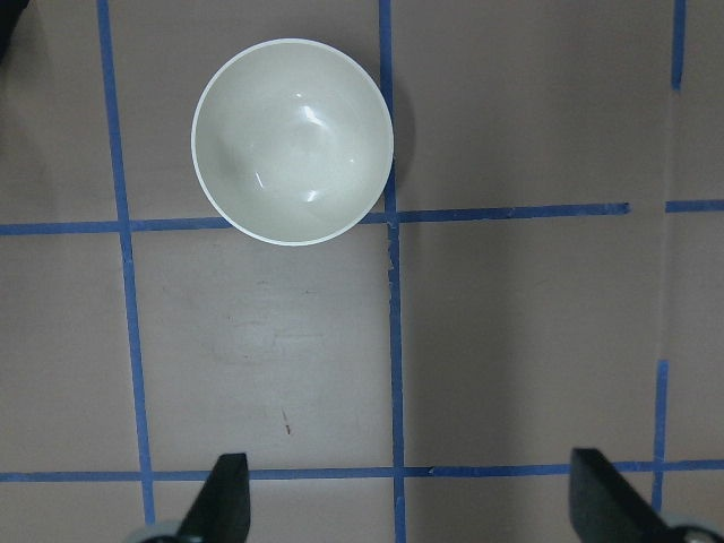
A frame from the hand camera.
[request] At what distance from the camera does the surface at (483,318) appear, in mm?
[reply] Depth: 482 mm.
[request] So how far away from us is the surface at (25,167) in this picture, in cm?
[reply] The surface at (25,167) sits about 47.2 cm away.
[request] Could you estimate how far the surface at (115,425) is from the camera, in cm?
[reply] It's roughly 51.5 cm from the lens.
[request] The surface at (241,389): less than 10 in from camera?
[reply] Nope
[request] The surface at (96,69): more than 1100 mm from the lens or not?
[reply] Nope
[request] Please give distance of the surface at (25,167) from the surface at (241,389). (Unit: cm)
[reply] Estimated: 27.9 cm.
